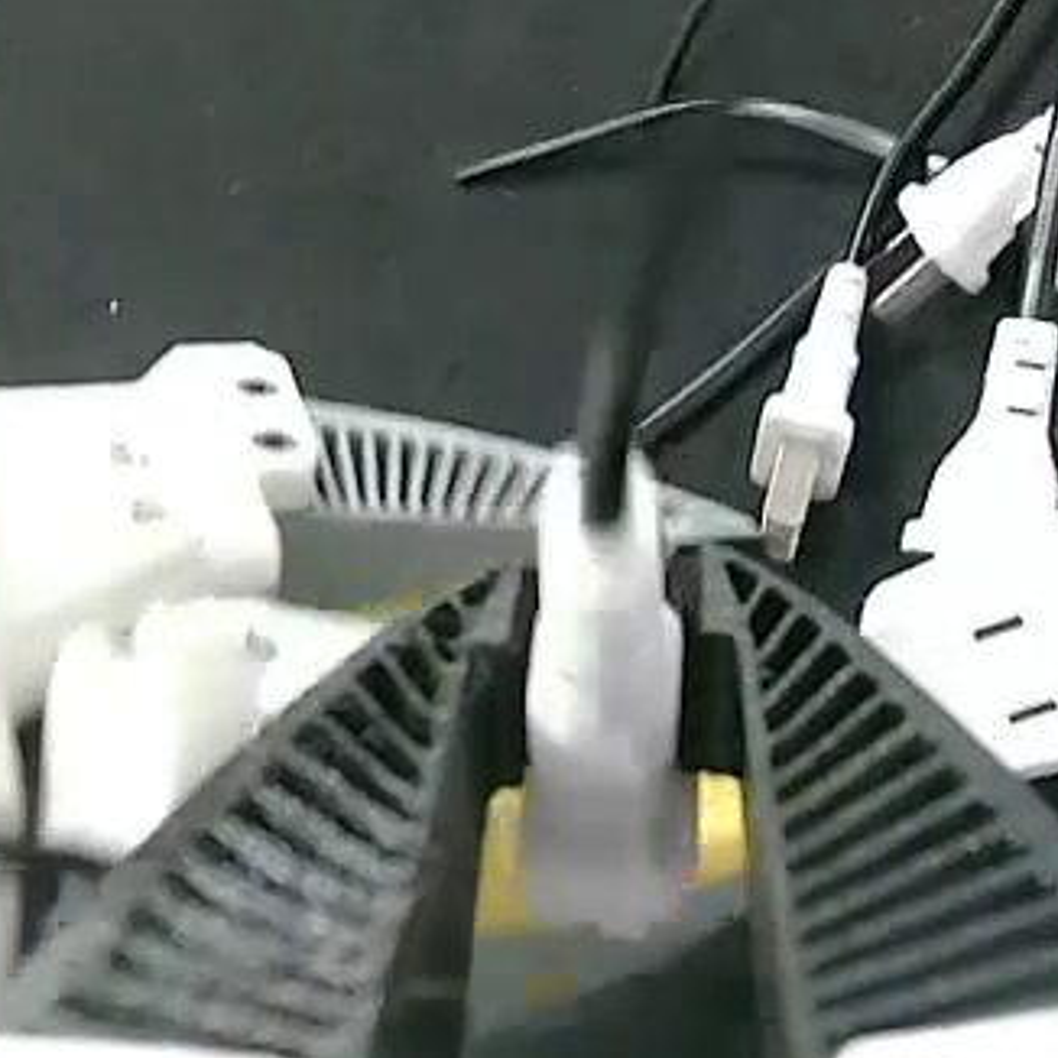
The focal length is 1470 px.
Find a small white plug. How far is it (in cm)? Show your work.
Position in the image: (806, 426)
Edges: (769, 396), (853, 422)
Size in the image = sqrt((853 - 769)**2 + (422 - 396)**2) = 88 px
Actual size ~ 1.3 cm
Distance = focal length * actual size / size in the image = 1470 * 1.3 / 88 = 21.7 cm
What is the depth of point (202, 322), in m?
0.300
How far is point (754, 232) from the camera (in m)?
0.258
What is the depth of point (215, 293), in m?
0.303
